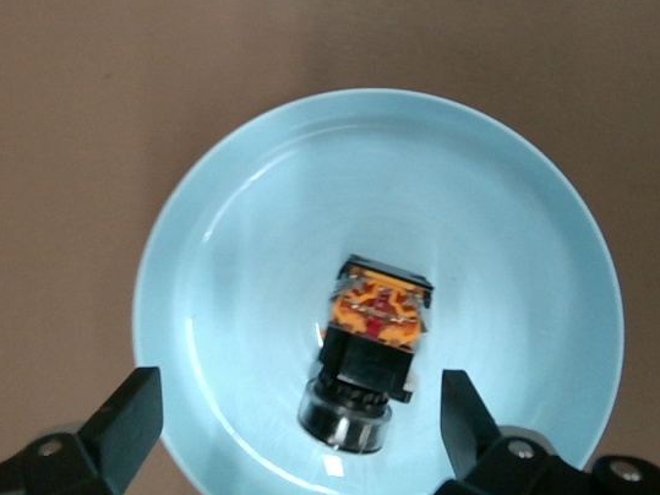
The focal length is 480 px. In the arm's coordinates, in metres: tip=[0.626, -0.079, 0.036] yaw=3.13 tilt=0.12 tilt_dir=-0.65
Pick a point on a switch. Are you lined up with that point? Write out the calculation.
Switch: pixel (370, 338)
Going straight down, the gripper lands at: (307, 383)
Offset right in the image ≈ 0.024 m
Offset up in the image ≈ 0.017 m
Image right, in the arm's axes = (cos(yaw), sin(yaw)) = (cos(3.13), sin(3.13)) = (-1.000, 0.012)
Image up, in the arm's axes = (-sin(yaw), cos(yaw)) = (-0.012, -1.000)
Move = offset right * image right + offset up * image up = 0.024 * (-1.000, 0.012) + 0.017 * (-0.012, -1.000) = (-0.024, -0.017) m
Goal = tip + move = (0.626, -0.079) + (-0.024, -0.017) = (0.602, -0.096) m
Length of the move = sqrt((-0.024)^2 + (-0.017)^2) = 0.029 m
Lined up (within 0.02 m)? 0.029 >= 0.02, so no
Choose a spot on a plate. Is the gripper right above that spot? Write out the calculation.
Plate: pixel (290, 212)
Going straight down, the gripper lands at: (307, 383)
Offset right in the image ≈ -0.009 m
Offset up in the image ≈ 0.063 m
Image right, in the arm's axes = (cos(yaw), sin(yaw)) = (cos(3.13), sin(3.13)) = (-1.000, 0.012)
Image up, in the arm's axes = (-sin(yaw), cos(yaw)) = (-0.012, -1.000)
Move = offset right * image right + offset up * image up = -0.009 * (-1.000, 0.012) + 0.063 * (-0.012, -1.000) = (0.008, -0.063) m
Goal = tip + move = (0.626, -0.079) + (0.008, -0.063) = (0.634, -0.142) m
Length of the move = sqrt(0.008^2 + (-0.063)^2) = 0.064 m
Lined up (within 0.02 m)? 0.064 >= 0.02, so no
